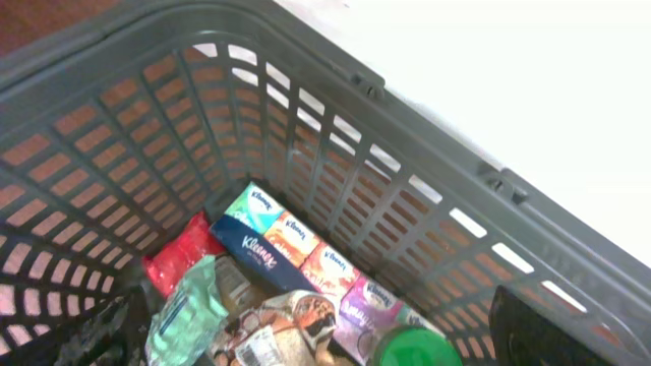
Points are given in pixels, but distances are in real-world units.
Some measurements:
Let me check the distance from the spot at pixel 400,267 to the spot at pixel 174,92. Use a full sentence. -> Taking depth into account, the spot at pixel 400,267 and the spot at pixel 174,92 are 27.4 cm apart.
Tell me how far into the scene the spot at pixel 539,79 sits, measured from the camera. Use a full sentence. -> By my estimate, the spot at pixel 539,79 is 26.3 cm from the camera.
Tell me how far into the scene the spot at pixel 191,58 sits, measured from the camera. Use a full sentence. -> In this image, the depth of the spot at pixel 191,58 is roughly 27.4 cm.
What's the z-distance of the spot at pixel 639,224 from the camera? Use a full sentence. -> The distance from the camera to the spot at pixel 639,224 comes out to 30.0 cm.
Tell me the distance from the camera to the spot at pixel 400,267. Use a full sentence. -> The estimated depth of the spot at pixel 400,267 from the camera is 34.1 cm.
